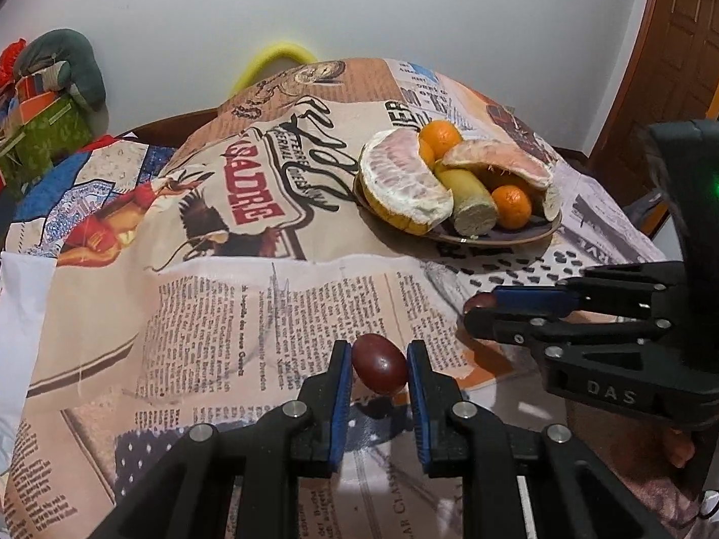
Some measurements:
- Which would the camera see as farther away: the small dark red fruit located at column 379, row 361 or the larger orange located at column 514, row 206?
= larger orange
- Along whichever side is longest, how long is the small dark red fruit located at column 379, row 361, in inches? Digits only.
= 1.1
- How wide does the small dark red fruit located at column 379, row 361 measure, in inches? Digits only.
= 0.7
